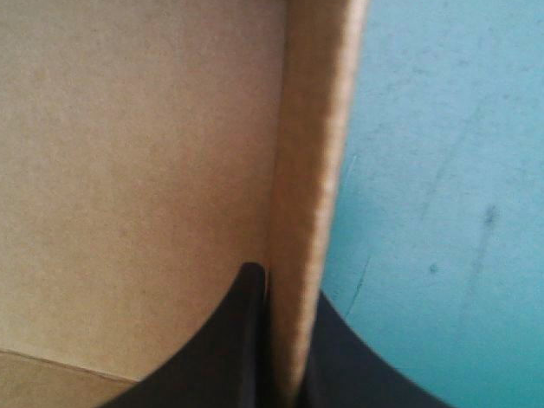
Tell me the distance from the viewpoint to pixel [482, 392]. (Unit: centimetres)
22.8 cm
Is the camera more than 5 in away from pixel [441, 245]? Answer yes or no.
yes
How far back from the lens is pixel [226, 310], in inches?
3.7 in
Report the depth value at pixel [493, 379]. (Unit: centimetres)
22.6 cm
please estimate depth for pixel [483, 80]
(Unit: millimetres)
208 mm
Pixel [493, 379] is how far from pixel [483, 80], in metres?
0.152 m
